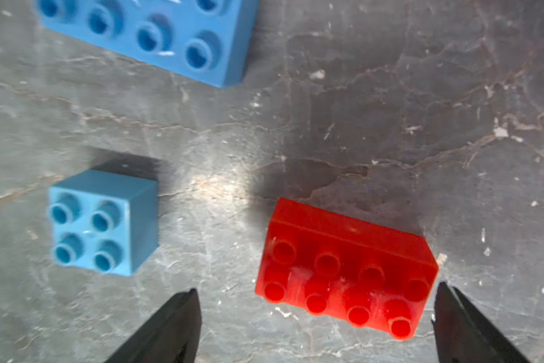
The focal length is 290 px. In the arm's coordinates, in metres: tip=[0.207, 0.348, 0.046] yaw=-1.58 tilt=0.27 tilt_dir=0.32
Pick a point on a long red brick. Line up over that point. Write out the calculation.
Long red brick: at (346, 267)
Spot straight below the gripper: (329, 289)
Error right in the picture ≈ 0.006 m
Error up in the picture ≈ 0.008 m
Picture right, in the arm's axes = (cos(yaw), sin(yaw)) = (cos(-1.58), sin(-1.58)) = (-0.009, -1.000)
Picture up, in the arm's axes = (-sin(yaw), cos(yaw)) = (1.000, -0.009)
Move = error right * picture right + error up * picture up = 0.006 * (-0.009, -1.000) + 0.008 * (1.000, -0.009) = (0.008, -0.006) m
Goal = tip + move = (0.207, 0.348) + (0.008, -0.006) = (0.215, 0.342) m
Distance to move = sqrt(0.008^2 + (-0.006)^2) = 0.010 m
Already lined up (within 0.02 m)? 0.010 < 0.02, so yes
